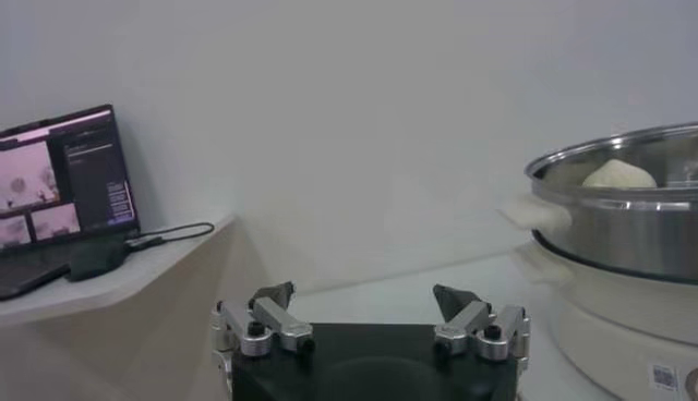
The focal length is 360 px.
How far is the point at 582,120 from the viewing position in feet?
2.08

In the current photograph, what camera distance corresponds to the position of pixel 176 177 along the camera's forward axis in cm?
69.5

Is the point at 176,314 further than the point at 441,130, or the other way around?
the point at 176,314

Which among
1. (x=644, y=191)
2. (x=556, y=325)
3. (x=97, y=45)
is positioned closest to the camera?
(x=644, y=191)

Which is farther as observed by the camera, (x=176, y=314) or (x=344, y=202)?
(x=176, y=314)

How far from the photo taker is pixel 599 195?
0.29 m

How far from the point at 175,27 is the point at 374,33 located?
363mm

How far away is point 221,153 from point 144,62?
218 millimetres

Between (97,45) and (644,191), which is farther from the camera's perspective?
(97,45)

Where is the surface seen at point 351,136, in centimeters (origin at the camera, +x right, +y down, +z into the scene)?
(0.5, -12.8, 66.1)

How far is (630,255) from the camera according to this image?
285 millimetres

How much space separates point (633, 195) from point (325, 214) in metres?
0.49

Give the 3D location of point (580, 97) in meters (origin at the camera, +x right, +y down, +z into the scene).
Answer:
(0.407, -0.191, 0.627)

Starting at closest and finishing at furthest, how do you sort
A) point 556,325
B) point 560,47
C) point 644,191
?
1. point 644,191
2. point 556,325
3. point 560,47

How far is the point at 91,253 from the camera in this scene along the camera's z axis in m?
0.48

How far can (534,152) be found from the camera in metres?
0.65

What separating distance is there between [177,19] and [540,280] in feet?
2.34

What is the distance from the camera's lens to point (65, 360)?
776mm

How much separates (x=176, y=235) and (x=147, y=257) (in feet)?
0.32

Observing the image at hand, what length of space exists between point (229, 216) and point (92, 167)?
0.902ft

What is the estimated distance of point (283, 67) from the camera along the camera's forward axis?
2.128ft

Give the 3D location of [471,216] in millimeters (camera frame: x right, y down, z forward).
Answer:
(229, 18, 671)

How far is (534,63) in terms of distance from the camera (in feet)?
2.04
